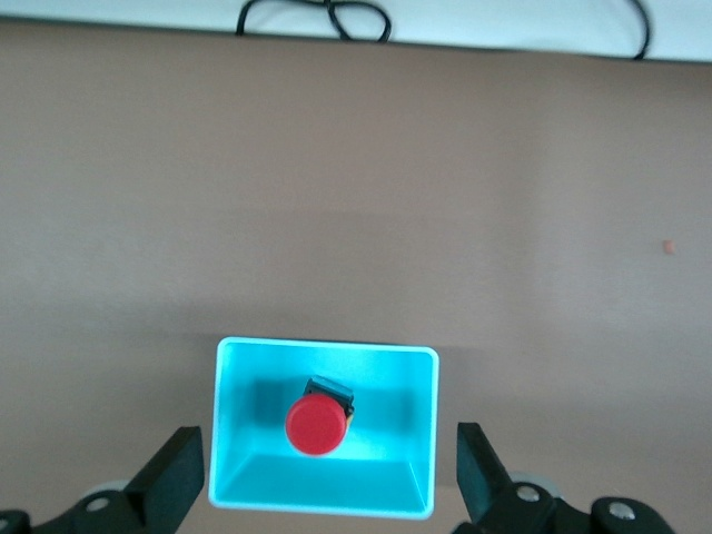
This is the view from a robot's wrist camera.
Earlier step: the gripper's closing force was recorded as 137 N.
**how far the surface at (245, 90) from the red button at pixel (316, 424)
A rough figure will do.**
27 centimeters

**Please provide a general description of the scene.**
A bright blue rectangular container rests on a plain, brownish-grey surface and holds an object with a round red top and a dark base. Two black gripper fingers extend into view from the lower corners. Along the upper edge, a dark cable lies on a pale area.

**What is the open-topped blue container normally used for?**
Holding or storing small items

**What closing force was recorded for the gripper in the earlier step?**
The recorded closing force was 137 N.

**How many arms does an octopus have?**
Eight arms

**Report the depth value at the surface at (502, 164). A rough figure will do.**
36 centimeters

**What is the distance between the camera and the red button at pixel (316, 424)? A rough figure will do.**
28 centimeters

